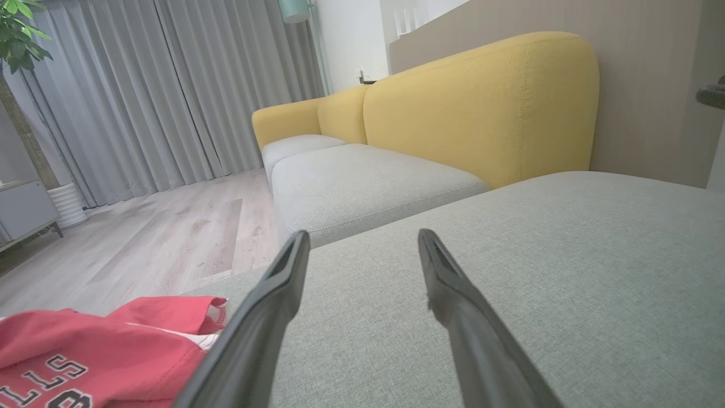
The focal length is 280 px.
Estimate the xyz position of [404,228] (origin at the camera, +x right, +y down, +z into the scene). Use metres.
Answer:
(0.068, 0.019, 0.456)

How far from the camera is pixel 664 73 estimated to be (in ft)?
2.019

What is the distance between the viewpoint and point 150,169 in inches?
119.79

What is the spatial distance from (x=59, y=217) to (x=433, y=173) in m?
2.929

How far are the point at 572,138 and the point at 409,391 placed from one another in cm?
83.0

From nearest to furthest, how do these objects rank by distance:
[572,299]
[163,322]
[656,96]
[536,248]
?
1. [163,322]
2. [572,299]
3. [536,248]
4. [656,96]

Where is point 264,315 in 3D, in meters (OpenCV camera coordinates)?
(-0.024, 0.025, 0.069)

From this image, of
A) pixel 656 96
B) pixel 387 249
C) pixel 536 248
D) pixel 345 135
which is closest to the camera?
pixel 536 248

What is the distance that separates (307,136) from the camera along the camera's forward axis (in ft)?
7.731

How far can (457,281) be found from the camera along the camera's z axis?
0.241 feet

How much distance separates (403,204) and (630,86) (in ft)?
2.218

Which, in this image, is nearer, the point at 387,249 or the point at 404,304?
the point at 404,304

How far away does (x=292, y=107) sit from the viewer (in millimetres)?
2645

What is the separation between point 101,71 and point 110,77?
3.39 inches

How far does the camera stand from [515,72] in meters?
0.666

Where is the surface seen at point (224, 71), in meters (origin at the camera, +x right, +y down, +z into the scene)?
(-1.535, -1.614, 3.028)

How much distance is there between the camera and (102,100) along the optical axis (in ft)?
8.952

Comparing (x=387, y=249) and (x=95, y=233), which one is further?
(x=95, y=233)

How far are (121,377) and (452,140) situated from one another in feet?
3.104

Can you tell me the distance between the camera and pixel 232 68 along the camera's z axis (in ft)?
10.001

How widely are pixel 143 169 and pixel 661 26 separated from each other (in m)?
3.979

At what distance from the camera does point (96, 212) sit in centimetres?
269.0
